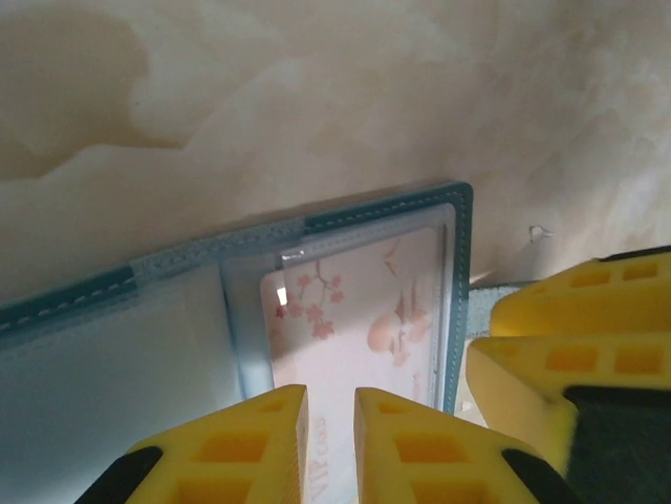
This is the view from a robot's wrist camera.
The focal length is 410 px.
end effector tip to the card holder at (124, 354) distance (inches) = 2
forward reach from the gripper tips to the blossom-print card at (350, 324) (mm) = 30
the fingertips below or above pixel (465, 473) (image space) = above
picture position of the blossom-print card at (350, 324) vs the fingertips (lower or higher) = higher
